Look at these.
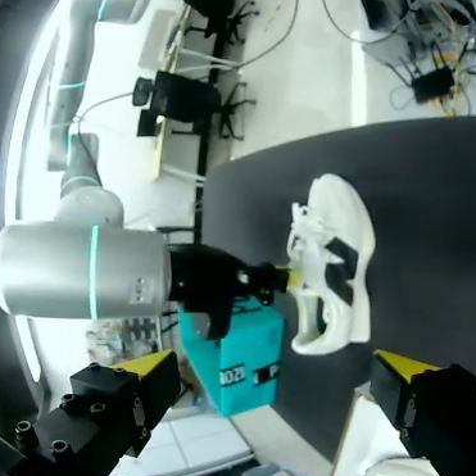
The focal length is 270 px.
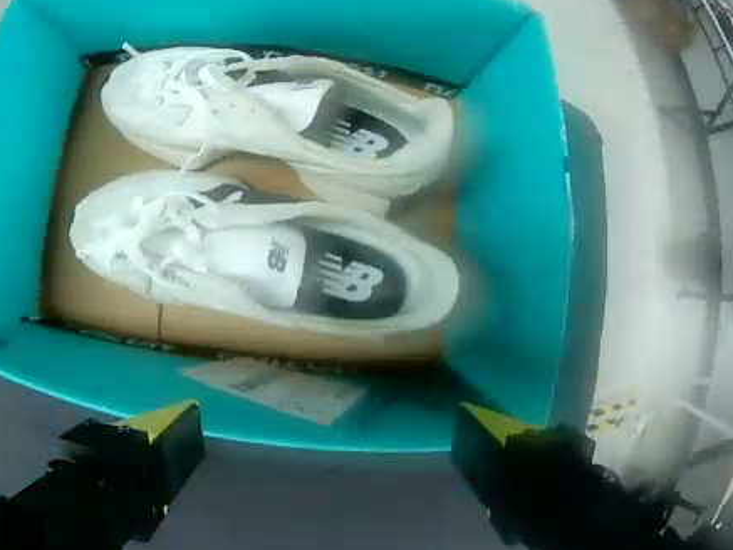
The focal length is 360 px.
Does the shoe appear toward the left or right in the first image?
right
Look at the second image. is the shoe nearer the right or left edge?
left
